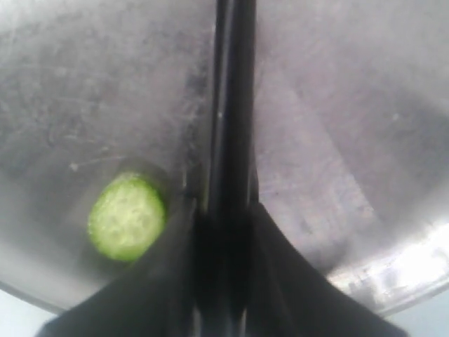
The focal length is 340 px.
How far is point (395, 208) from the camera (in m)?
0.120
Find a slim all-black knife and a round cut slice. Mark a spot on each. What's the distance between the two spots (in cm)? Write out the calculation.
Slim all-black knife: pixel (228, 105), depth ≈ 10.4 cm
Round cut slice: pixel (125, 217), depth ≈ 11.0 cm
Offset across the image ≈ 4.7 cm
Depth offset = 11.0 - 10.4 = 0.6 cm
Straight-line distance = √(offset across the image² + depth offset²) = √(4.7² + 0.6²) = 4.7 cm
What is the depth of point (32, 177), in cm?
11.4
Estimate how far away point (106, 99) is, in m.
0.107
